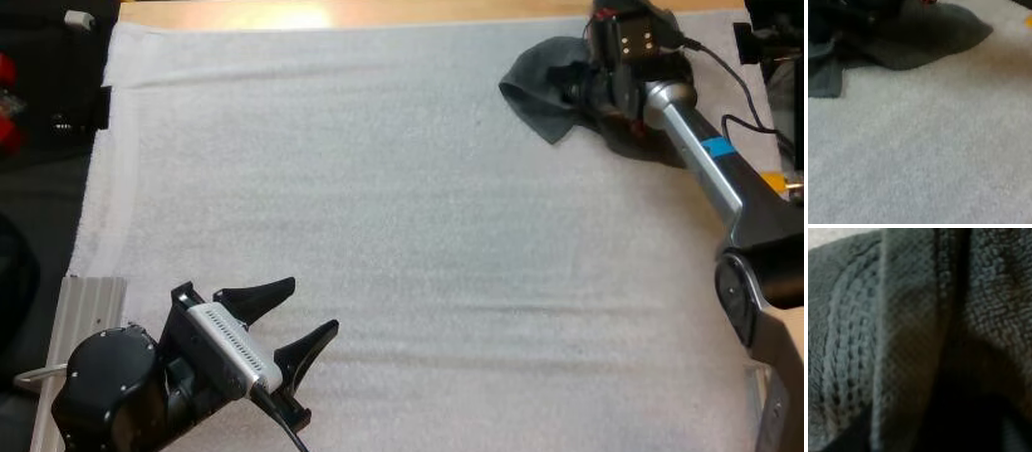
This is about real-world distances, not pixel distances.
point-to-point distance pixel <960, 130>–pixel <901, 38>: 14.7 centimetres.
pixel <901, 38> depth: 63.8 centimetres.
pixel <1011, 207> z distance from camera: 47.8 centimetres.
